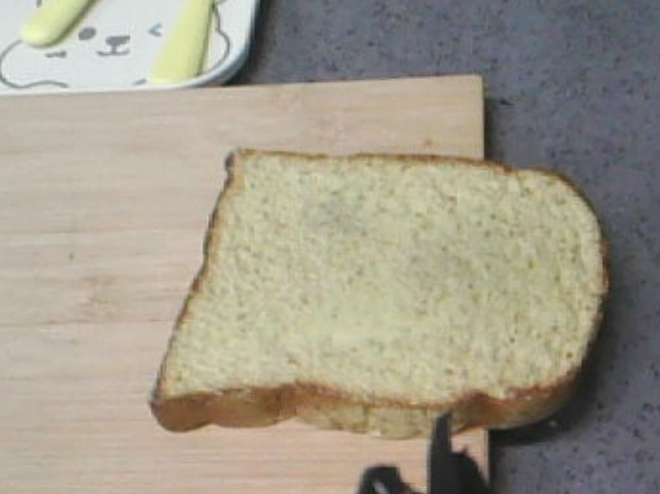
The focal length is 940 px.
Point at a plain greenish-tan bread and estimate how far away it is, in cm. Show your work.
Location: (375, 293)
Endpoints: (190, 289), (603, 303)
Apparent size = √((603 − 190)² + (303 − 289)²) = 413 px
Actual size ≈ 14.0 cm
Distance from the camera = focal length × actual size / apparent size = 940 × 14.0 / 413 = 31.9 cm
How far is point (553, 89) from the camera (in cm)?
42.1
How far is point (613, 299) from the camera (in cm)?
34.6
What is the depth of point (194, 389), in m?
0.299
